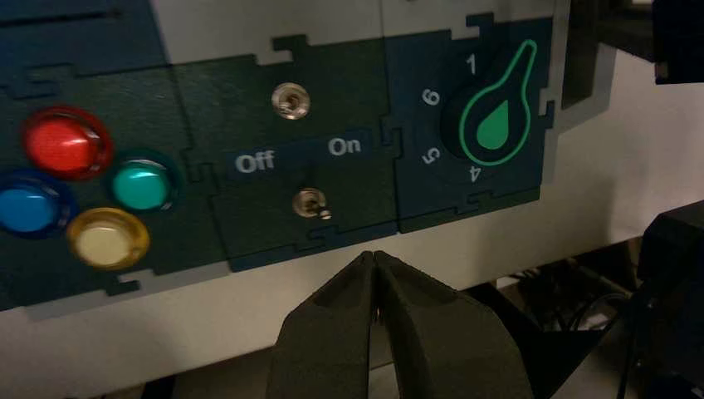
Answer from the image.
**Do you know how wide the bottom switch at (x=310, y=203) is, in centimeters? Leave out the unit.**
1.9

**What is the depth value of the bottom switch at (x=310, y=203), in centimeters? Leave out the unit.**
19.8

